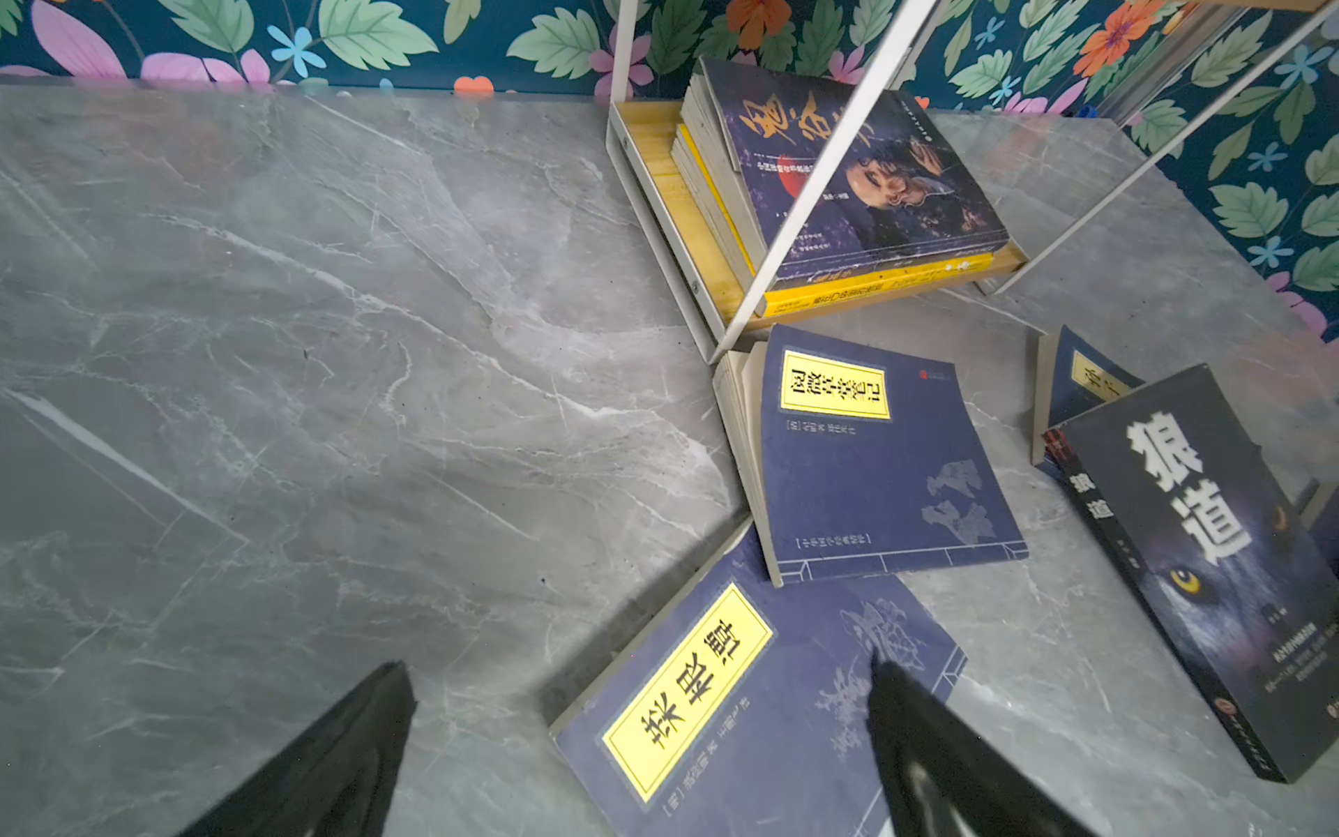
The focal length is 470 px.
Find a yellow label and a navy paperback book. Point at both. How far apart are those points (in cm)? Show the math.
Yellow label: pixel (648, 739), depth ≈ 19.8 cm
Navy paperback book: pixel (886, 498), depth ≈ 27.2 cm
Offset in the image plane ≈ 16.3 cm
Depth offset = 27.2 − 19.8 = 7.4 cm
Distance = √(offset in the image plane² + depth offset²) = √(16.3² + 7.4²) = 17.9 cm
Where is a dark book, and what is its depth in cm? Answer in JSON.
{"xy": [1183, 503], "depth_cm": 31.1}
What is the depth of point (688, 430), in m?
0.29
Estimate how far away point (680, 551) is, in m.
0.26
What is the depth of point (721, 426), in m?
0.29
